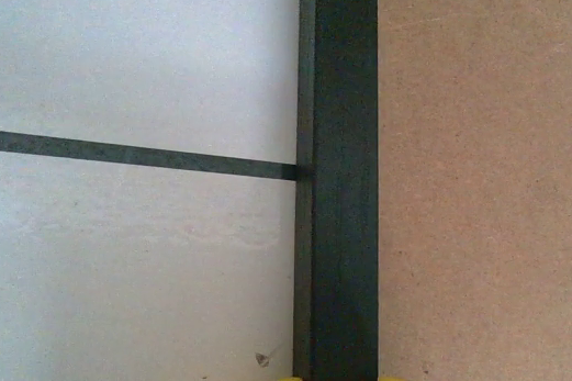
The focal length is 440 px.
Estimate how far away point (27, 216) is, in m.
0.085
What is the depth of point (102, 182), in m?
0.090
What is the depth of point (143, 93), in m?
0.094
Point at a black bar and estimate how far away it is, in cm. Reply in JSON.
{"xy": [336, 301], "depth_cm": 9.1}
